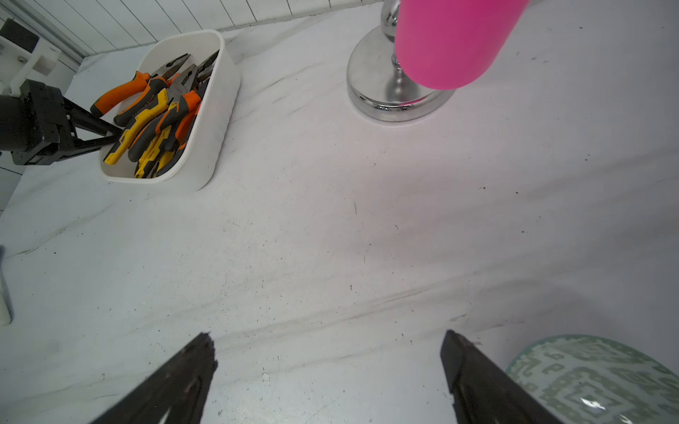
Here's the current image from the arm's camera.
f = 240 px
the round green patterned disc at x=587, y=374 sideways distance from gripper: right by 19.3 cm
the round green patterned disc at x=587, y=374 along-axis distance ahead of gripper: 4.8 cm
